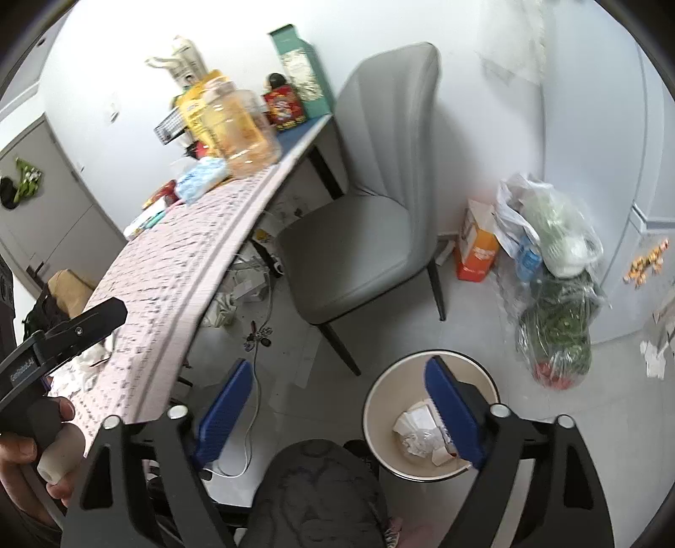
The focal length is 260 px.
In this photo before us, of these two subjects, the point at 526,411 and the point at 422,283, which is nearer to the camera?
the point at 526,411

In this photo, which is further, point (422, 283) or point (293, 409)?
point (422, 283)

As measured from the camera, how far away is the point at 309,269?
0.687 metres

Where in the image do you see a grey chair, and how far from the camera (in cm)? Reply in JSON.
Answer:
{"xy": [359, 235], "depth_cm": 70.6}

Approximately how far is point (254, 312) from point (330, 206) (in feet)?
2.441

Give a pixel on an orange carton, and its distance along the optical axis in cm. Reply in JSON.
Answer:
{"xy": [476, 249], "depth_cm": 83.6}

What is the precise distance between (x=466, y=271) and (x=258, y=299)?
3.418 feet

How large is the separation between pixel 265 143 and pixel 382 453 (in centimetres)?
62.3

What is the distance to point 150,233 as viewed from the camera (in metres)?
0.542

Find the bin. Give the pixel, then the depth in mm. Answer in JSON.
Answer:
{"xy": [379, 404], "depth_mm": 470}

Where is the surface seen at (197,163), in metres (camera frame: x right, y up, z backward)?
(-0.339, 0.304, -0.508)

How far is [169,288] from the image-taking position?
0.293 meters

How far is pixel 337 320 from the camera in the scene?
1.097 metres

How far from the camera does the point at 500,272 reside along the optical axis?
0.865 metres

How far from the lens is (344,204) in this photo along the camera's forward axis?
83.7 cm

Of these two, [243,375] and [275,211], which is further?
[275,211]

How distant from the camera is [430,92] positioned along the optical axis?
0.344 meters

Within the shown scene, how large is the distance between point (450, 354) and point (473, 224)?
1.976ft

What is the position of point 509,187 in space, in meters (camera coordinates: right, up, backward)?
(0.601, 0.355, -0.708)

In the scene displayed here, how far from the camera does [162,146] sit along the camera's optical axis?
2.969ft
